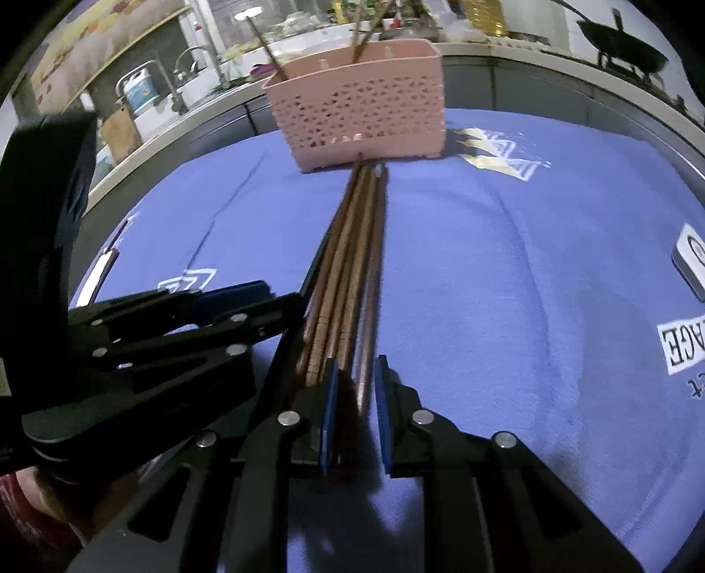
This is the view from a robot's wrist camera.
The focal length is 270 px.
Question: From point (307, 384), how far is the basket @ (361, 110) in centimetres?
Answer: 22.7 cm

Question: I'm trying to figure out if point (316, 362) or the basket @ (361, 110) is closer to the camera. Which?
Answer: point (316, 362)

Question: How far into the scene is point (366, 181), counting from the camera in centimetres?
Answer: 21.6 cm

Question: So is point (307, 384) further from the camera than 5.6 cm, would you say?
Answer: yes

Question: Estimate, in the real 3D scene, the distance from point (316, 362) to point (366, 181). Measure in centimetres.
Answer: 16.1 cm

